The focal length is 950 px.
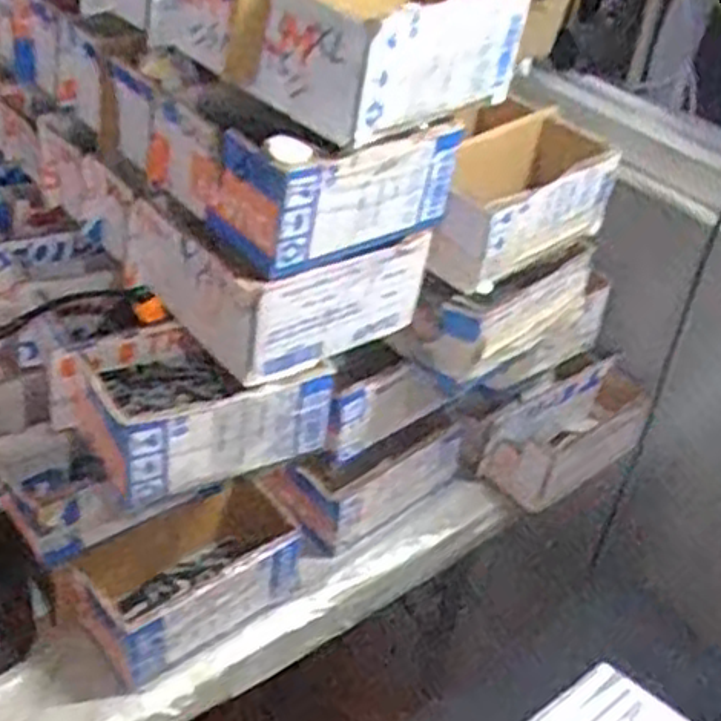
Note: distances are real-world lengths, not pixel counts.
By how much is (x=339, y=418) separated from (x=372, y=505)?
93 millimetres

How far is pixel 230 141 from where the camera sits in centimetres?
55.9

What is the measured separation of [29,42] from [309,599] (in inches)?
19.28

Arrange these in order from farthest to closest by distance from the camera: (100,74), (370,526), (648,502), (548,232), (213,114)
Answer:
(648,502)
(370,526)
(548,232)
(100,74)
(213,114)

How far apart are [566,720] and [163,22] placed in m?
0.502

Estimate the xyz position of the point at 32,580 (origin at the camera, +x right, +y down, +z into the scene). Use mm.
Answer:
(-237, 159, 690)

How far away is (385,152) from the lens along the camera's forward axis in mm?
581

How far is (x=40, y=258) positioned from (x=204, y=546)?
0.268 metres

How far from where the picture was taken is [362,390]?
765 mm

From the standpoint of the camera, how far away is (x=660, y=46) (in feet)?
3.267

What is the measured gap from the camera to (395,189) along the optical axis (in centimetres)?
60.8

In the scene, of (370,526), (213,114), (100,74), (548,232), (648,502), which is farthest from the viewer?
(648,502)

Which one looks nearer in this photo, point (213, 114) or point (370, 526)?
point (213, 114)

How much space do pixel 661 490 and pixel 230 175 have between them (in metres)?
0.586

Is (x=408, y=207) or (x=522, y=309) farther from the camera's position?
(x=522, y=309)

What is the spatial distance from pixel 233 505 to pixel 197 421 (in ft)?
0.658

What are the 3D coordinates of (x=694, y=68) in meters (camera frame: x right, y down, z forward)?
(0.358, -0.314, 1.018)

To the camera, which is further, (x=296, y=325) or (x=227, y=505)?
(x=227, y=505)

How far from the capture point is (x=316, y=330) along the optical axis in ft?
2.110

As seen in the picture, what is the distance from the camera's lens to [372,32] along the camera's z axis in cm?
51.3

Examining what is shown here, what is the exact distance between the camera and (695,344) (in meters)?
0.894

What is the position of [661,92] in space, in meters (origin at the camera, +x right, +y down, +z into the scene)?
(0.327, -0.290, 1.027)

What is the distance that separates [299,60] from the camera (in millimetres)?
549
